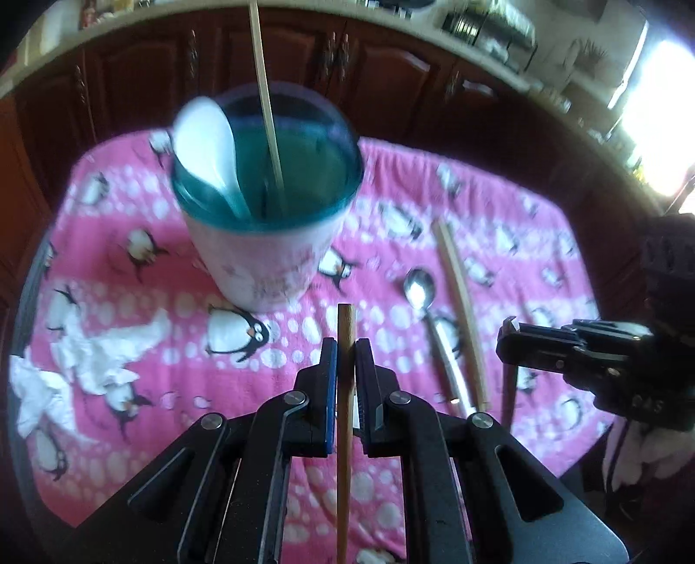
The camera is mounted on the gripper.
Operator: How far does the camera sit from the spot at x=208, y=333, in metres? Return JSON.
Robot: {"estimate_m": 0.190}
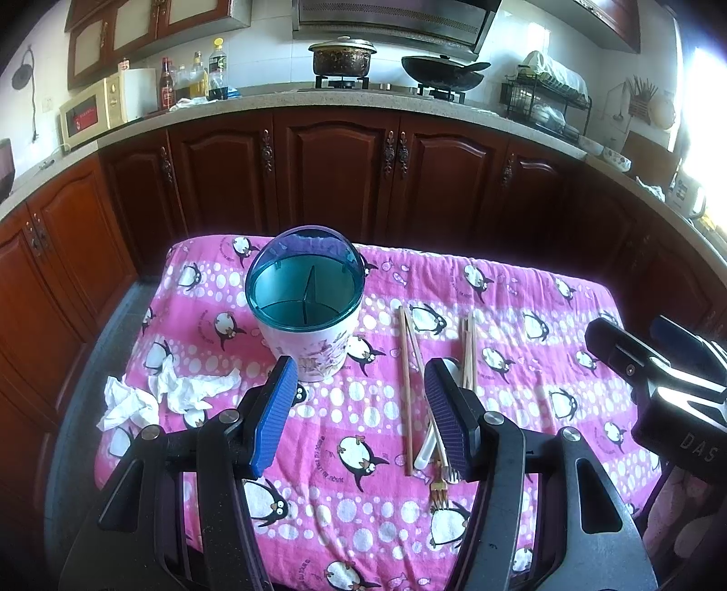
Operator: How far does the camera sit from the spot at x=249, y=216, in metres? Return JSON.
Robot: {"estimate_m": 0.956}
